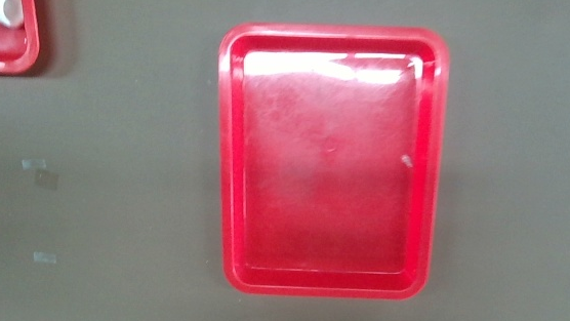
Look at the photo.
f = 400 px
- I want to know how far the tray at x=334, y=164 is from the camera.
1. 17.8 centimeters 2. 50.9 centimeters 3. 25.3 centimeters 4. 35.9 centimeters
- 2. 50.9 centimeters
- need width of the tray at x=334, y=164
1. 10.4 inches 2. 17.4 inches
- 1. 10.4 inches
